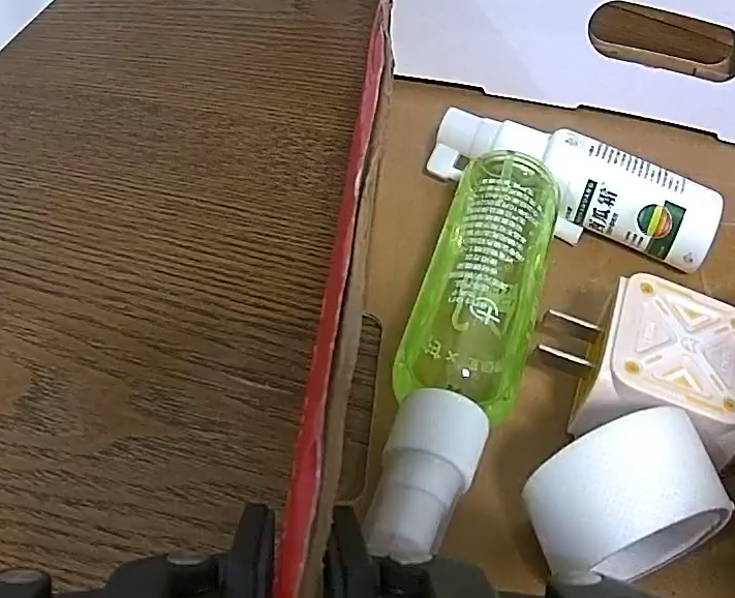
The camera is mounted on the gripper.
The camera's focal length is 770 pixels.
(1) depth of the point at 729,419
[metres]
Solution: Looks like 0.177 m.
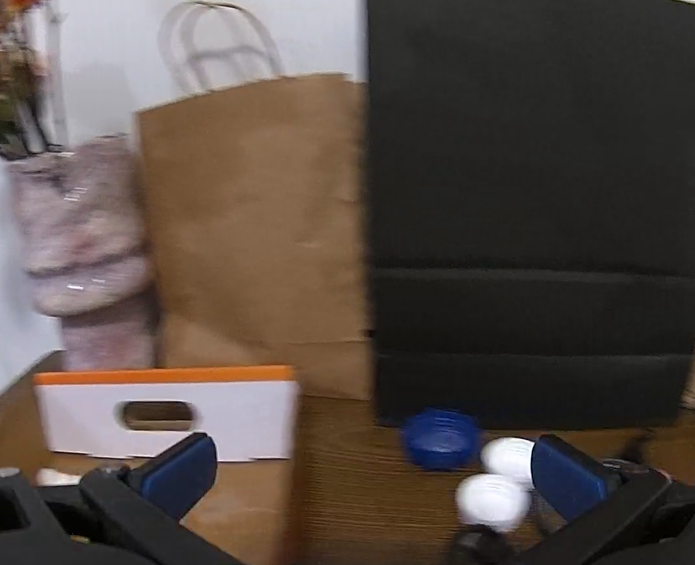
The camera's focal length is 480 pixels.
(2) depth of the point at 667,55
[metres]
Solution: Looks like 0.249 m.
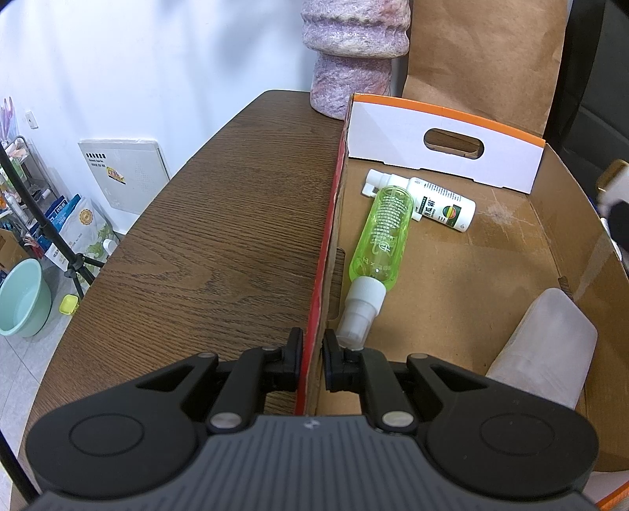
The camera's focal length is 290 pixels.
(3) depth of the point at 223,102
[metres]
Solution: Looks like 0.507 m.
